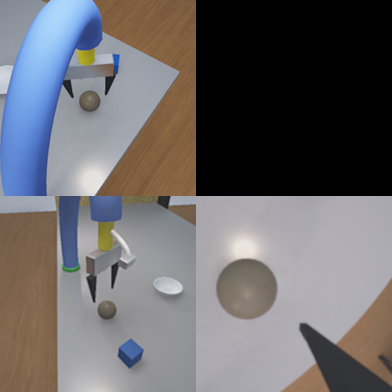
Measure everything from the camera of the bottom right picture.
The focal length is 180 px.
Question: Can you tell how far the ball at (x=246, y=288) is from the camera?
[1] 49.3 centimetres
[2] 23.4 centimetres
[3] 34.0 centimetres
[4] 16.2 centimetres
Answer: 4

Question: Say which is nearer to the lens: pixel (x=236, y=250) or pixel (x=323, y=297).
[1] pixel (x=236, y=250)
[2] pixel (x=323, y=297)
Answer: 1

Question: which one closer to camera, pixel (x=278, y=230) or pixel (x=361, y=254)?
[1] pixel (x=278, y=230)
[2] pixel (x=361, y=254)
Answer: 1

Question: distance from pixel (x=236, y=250) to the ball at (x=246, y=288)?
[1] 7.4 centimetres
[2] 3.7 centimetres
Answer: 1

Question: i need the depth for pixel (x=270, y=290)
[1] 17.6 centimetres
[2] 9.3 centimetres
[3] 2.6 centimetres
[4] 4.9 centimetres
Answer: 1

Question: Give me the range from the camera to pixel (x=208, y=244).
[1] 28.1 centimetres
[2] 19.9 centimetres
Answer: 2

Question: What depth does the camera see pixel (x=386, y=229) at?
[1] 26.0 centimetres
[2] 14.8 centimetres
Answer: 1

